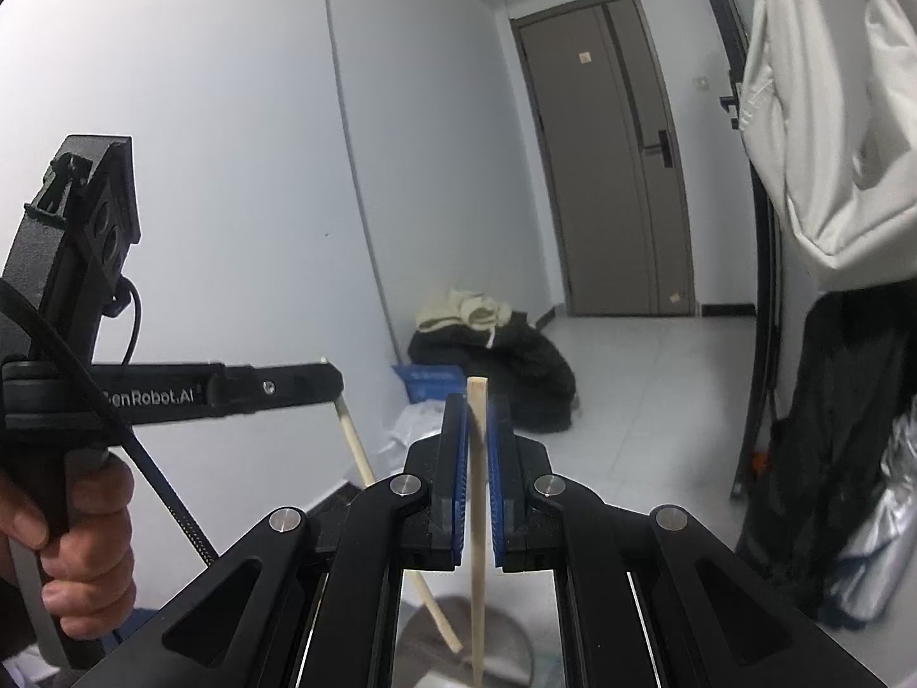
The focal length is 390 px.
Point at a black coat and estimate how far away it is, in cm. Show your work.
Location: (525, 369)
Edge pixels: (449, 326), (571, 402)
Span in pixels = sqrt((571 - 449)^2 + (402 - 326)^2) = 144 px
True span: about 50.8 cm
Depth = focal length * true span / span in pixels = 390 * 50.8 / 144 = 137.6 cm
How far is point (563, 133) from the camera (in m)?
2.213
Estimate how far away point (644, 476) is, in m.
1.027
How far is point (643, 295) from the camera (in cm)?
228.3
